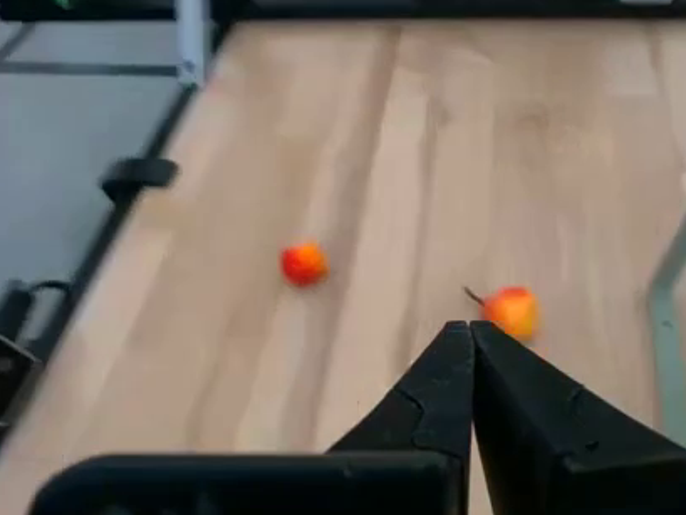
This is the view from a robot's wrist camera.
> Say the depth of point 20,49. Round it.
2.35 m
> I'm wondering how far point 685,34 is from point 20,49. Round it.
2.56 m
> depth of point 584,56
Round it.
0.47 m
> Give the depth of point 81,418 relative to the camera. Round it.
0.35 m
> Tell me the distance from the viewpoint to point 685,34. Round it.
0.47 m
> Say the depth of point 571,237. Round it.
0.36 m
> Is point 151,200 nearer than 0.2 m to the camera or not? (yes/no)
No
